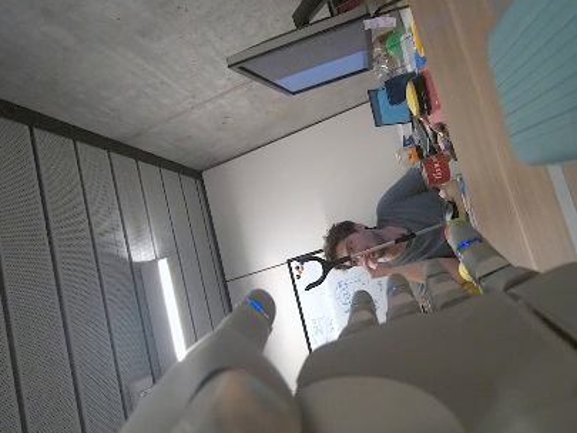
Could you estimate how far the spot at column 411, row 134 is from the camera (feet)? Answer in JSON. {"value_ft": 6.6}
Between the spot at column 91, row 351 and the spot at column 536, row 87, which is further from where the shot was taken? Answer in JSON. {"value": "spot at column 91, row 351"}
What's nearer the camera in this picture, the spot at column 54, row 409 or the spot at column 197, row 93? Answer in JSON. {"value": "spot at column 54, row 409"}
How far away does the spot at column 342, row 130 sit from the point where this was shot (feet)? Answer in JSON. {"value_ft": 7.8}
